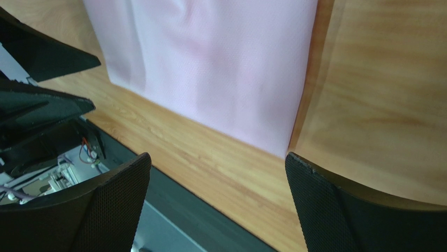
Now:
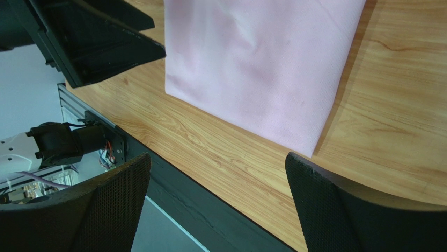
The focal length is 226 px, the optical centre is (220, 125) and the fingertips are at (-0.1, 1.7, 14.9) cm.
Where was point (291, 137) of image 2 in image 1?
[257, 132]
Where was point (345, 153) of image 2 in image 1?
[330, 151]
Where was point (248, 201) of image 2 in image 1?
[226, 202]
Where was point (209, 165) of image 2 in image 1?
[179, 161]
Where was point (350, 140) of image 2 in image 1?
[334, 135]
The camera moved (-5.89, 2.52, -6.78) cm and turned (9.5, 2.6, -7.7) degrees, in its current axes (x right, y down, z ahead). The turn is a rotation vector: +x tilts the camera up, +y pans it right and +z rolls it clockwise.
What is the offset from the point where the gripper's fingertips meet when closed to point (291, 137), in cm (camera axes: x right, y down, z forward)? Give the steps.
In image 1: (257, 132)
Lens distortion: small
Without the rotation = (257, 132) rotated by (-9.5, -2.6, 7.7) degrees = (243, 174)
Parallax in x = 243 - 291 = -48 px
Pixels from centre = 243 - 220 = 23 px
Depth = (focal length × move right - pixels from centre × move ahead) / parallax = (226 × (-5.89) - 23 × (-6.78)) / (-48) = (-1331.14 - (-155.94)) / (-48) = -1175.2 / (-48) = 24.5 cm
Right of the camera = (x - centre x) × depth / focal length = (291 - 220) × 24.5 / 226 = 7.7 cm
Down from the camera = (y - centre y) × depth / focal length = (137 - 125) × 24.5 / 226 = 1.3 cm
Offset = (right, down, depth) - fingertips = (7.7, 1.3, 24.5) - (-0.1, 1.7, 14.9) = (7.8, -0.4, 9.6) cm
Between the fingers? no
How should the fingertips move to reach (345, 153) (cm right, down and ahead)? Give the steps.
In image 1: (330, 151)
Lens distortion: small
Without the rotation = (330, 151) rotated by (-9.5, -2.6, 7.7) degrees = (314, 203)
Parallax in y = 203 - 153 = 50 px
Pixels from centre = 203 - 125 = 78 px
Depth = (focal length × move down - pixels from centre × move ahead) / parallax = (226 × 2.52 - 78 × (-6.78)) / 50 = (569.52 - (-528.84)) / 50 = 1098.36 / 50 = 22.0 cm
Right of the camera ≈ 12.3 cm
Down from the camera ≈ 2.8 cm
Offset = (right, down, depth) - fingertips = (12.3, 2.8, 22.0) - (-0.1, 1.7, 14.9) = (12.4, 1.1, 7.1) cm
Between the fingers? no
